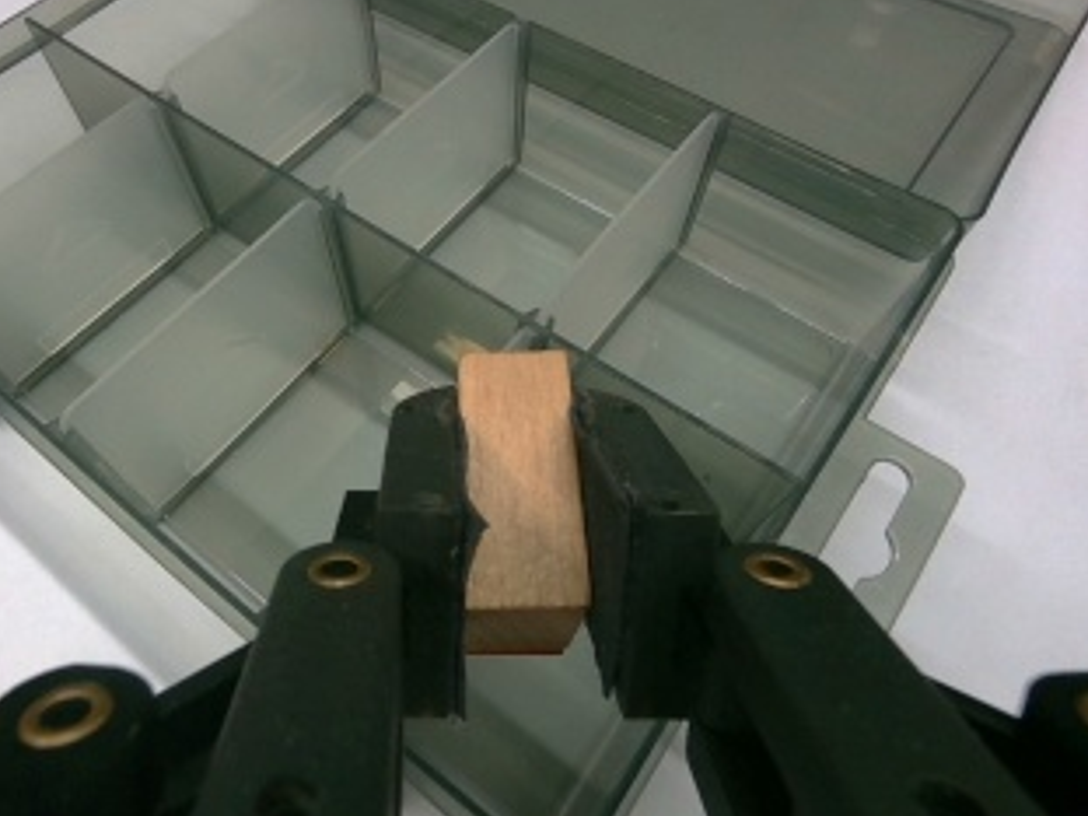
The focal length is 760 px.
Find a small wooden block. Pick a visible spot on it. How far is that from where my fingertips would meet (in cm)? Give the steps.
Where the fingertips would meet: at (506, 449), depth: about 11.2 cm
Small wooden block: at (526, 572), depth: about 7.7 cm
Forward = object depth - fingertip depth = 7.7 - 11.2 = -3.5 cm
Right of the fingertips: about -0.1 cm
Down from the fingertips: about 1.0 cm
Distance = sqrt(forward^2 + right^2 + down^2) = sqrt((-3.5)^2 + (-0.1)^2 + 1.0^2) = 3.6 cm
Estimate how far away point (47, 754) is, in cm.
5.2
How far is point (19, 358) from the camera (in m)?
0.17
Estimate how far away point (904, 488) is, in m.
0.12
